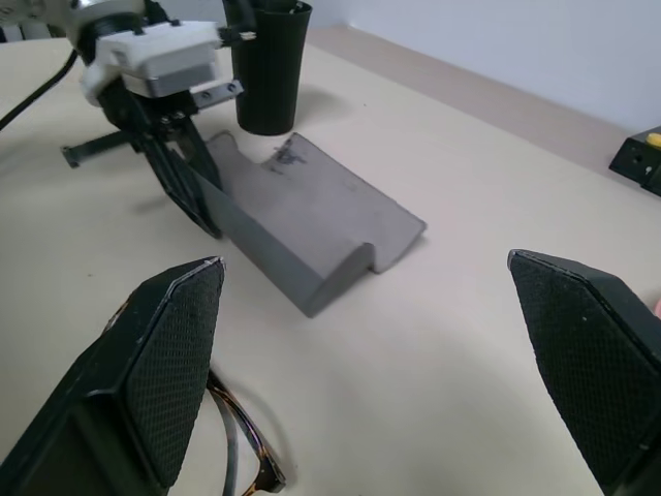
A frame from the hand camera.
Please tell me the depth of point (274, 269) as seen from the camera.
26.0 centimeters.

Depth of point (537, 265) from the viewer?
8.8 centimeters.

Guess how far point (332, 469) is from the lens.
18.5 centimeters.

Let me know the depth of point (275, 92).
39.4 centimeters.

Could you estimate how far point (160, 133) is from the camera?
26.1 centimeters.

